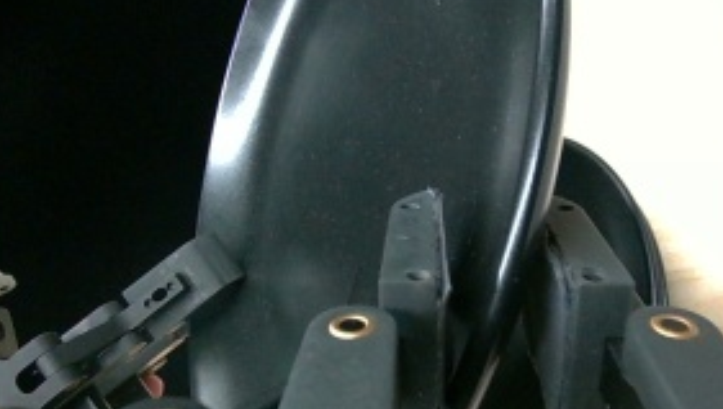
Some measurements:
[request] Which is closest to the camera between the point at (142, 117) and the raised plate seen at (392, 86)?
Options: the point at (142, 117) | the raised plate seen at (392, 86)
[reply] the raised plate seen at (392, 86)
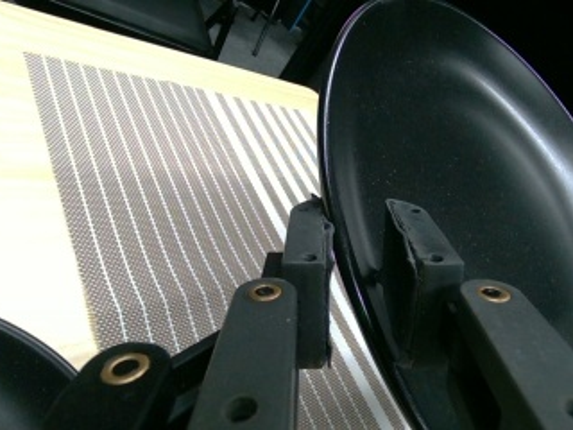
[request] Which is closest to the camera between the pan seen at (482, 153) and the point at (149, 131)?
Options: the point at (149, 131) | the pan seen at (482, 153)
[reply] the pan seen at (482, 153)
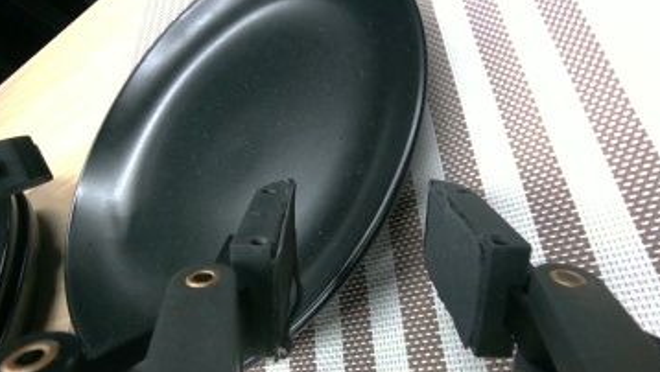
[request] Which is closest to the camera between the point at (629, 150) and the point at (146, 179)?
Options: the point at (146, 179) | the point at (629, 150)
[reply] the point at (629, 150)
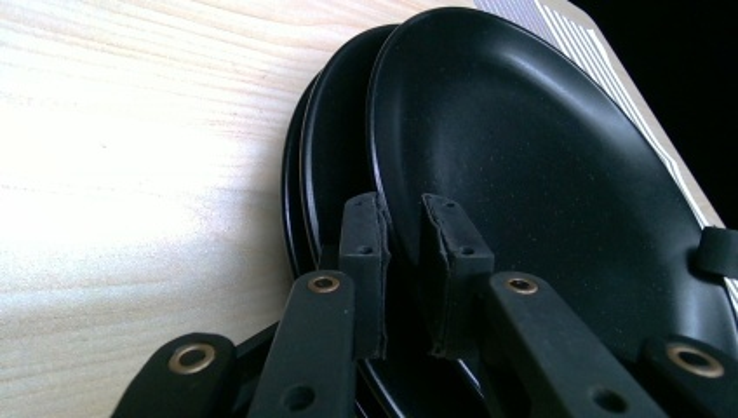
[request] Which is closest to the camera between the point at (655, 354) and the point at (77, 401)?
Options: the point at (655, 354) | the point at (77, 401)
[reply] the point at (655, 354)
